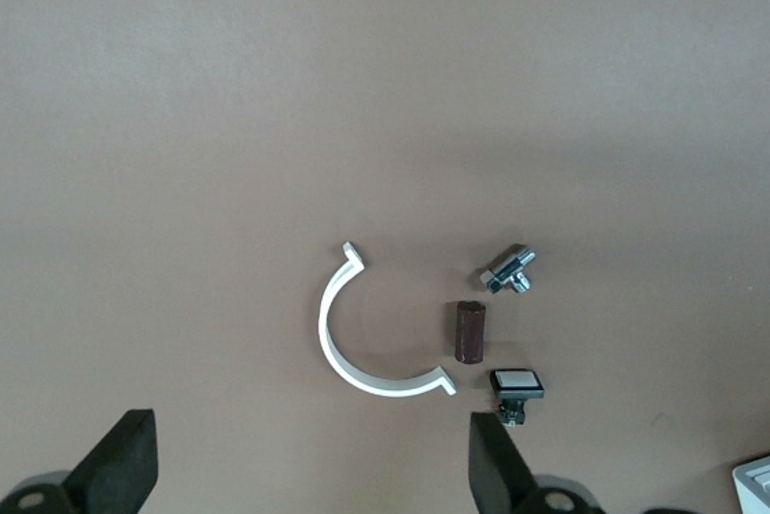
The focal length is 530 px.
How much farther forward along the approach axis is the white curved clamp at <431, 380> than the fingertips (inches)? 15.8 inches more.
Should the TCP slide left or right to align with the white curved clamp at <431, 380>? The white curved clamp at <431, 380>? right.
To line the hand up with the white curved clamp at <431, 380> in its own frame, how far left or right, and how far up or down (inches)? You'd move 4.0 inches right and 4.9 inches down.
